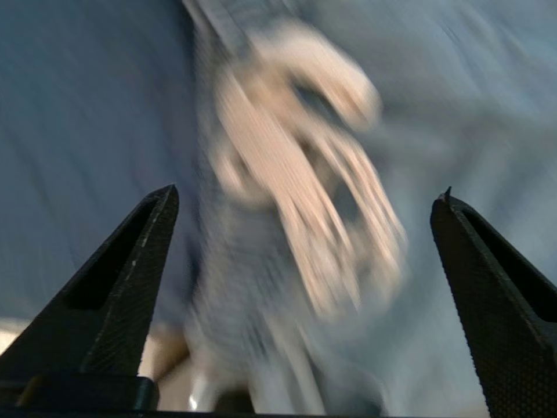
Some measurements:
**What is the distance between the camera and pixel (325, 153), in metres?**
0.220 metres

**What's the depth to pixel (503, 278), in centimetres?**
8.2 centimetres

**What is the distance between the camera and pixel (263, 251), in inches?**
9.5 inches

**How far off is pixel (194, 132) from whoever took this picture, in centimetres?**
22.6 centimetres

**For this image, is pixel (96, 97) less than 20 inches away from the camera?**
yes

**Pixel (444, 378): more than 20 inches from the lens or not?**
no

